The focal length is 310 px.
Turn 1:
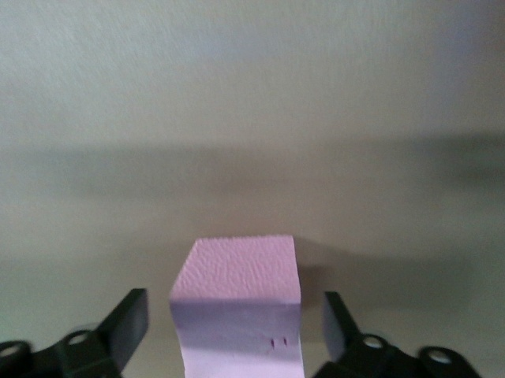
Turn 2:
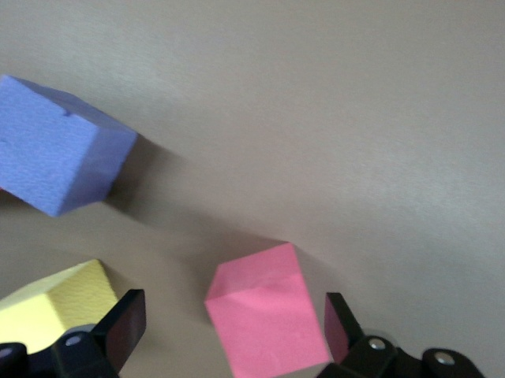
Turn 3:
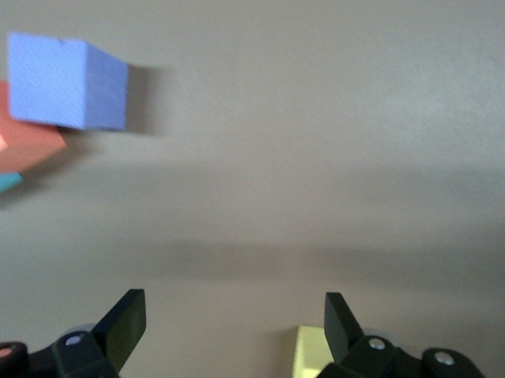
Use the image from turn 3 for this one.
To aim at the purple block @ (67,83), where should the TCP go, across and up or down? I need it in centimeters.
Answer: 12.3 centimetres to the left and 13.5 centimetres up.
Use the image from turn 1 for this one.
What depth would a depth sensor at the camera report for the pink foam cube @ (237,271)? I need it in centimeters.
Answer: Approximately 15.2 centimetres.
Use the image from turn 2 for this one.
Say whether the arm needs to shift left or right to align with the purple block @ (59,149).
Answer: Left.
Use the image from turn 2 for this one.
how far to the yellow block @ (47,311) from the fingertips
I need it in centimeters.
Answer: Approximately 11.7 centimetres.
